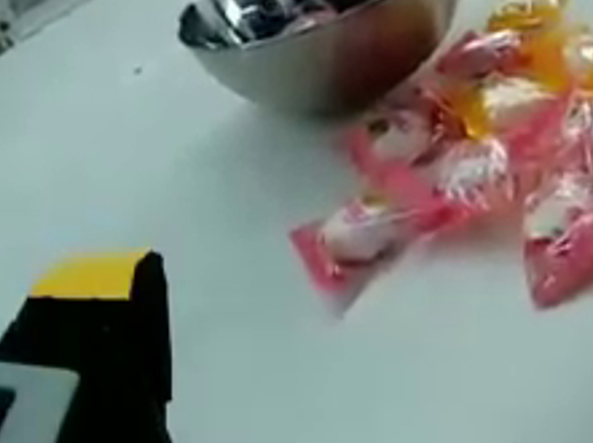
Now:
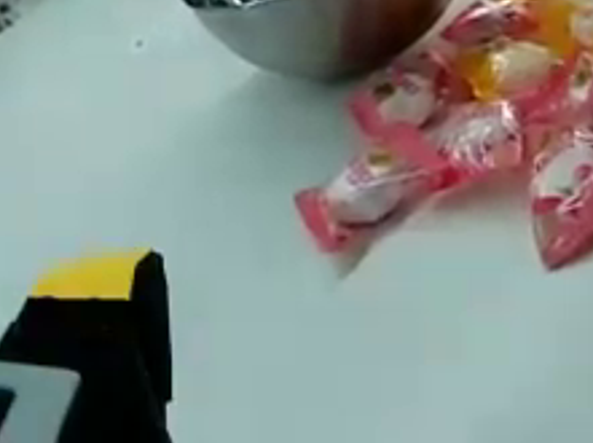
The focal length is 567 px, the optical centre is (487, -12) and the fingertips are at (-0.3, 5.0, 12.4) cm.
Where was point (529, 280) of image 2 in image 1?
[521, 322]
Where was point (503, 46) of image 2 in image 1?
[495, 82]
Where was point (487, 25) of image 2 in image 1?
[479, 59]
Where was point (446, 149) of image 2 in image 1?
[440, 187]
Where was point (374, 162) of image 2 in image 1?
[368, 202]
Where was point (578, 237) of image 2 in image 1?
[568, 278]
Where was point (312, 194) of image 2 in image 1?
[308, 232]
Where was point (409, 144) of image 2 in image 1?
[403, 182]
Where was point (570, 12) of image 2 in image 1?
[562, 45]
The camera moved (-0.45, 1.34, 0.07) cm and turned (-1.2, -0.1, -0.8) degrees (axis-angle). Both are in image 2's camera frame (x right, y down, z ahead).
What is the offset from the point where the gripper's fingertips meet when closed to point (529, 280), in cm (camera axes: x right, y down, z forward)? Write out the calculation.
In image 1: (521, 322)
Lens distortion: too large to triangulate
Estimated depth ≈ 19.0 cm
Right of the camera ≈ 1.6 cm
Down from the camera ≈ 10.8 cm
From the fingertips = (right, down, depth) − fingertips = (1.6, 10.8, 19.0) − (-0.3, 5.0, 12.4) = (1.9, 5.8, 6.6) cm
Between the fingers? no
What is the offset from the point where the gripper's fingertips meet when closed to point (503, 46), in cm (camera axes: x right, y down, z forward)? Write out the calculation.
In image 1: (495, 82)
Lens distortion: small
Without the rotation = (495, 82) rotated by (1.2, 0.1, 0.8) degrees = (495, 70)
Shift in y = 70 − 46 = 24 px
Pixels from centre = 70 − (-12) = 82 px
Depth = (focal length × move down − pixels from centre × move ahead) / shift = (567 × 1.34 − 82 × 0.07) / 24 = (759.78 − 5.74) / 24 = 754.04 / 24 = 31.4 cm
Right of the camera = (x − centre x) × depth / focal length = (503 − 487) × 31.4 / 567 = 0.9 cm
Down from the camera = (y − centre y) × depth / focal length = (46 − (-12)) × 31.4 / 567 = 3.2 cm
From the fingertips = (right, down, depth) − fingertips = (0.9, 3.2, 31.4) − (-0.3, 5.0, 12.4) = (1.2, -1.8, 19.0) cm
Between the fingers? no
